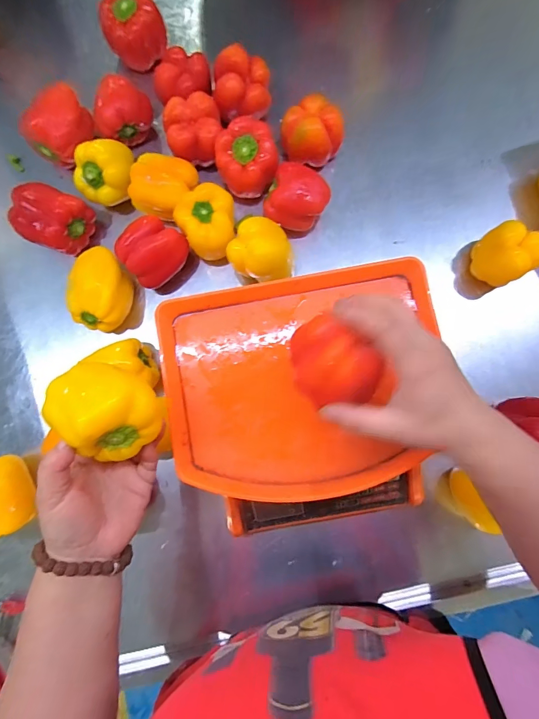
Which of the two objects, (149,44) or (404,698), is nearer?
(404,698)

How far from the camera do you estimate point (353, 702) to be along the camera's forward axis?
0.209 m

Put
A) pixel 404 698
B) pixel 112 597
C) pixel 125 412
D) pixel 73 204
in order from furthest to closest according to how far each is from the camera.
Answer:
pixel 73 204 → pixel 112 597 → pixel 125 412 → pixel 404 698

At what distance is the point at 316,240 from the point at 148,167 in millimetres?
242

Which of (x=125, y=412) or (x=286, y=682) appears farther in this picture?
(x=125, y=412)

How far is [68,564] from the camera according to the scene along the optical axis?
0.962 feet

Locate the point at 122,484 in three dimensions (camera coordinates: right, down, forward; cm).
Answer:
(-13.4, 11.4, 33.5)

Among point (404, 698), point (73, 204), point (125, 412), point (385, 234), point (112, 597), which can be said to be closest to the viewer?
point (404, 698)

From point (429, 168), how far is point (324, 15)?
419 mm

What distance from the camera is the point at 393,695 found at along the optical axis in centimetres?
21.0

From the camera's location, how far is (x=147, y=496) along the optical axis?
0.344 meters

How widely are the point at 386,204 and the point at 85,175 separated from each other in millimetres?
416

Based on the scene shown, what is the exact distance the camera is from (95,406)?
10.60 inches

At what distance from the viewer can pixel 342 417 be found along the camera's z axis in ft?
0.920

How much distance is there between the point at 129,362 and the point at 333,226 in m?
0.340

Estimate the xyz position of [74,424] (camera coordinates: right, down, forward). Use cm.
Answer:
(-14.3, 4.8, 26.8)

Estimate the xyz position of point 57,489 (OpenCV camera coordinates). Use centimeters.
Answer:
(-16.6, 10.1, 28.6)

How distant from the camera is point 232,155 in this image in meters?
0.472

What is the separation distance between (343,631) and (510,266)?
0.451 metres

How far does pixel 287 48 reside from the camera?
0.714m

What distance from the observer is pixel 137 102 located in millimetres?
506
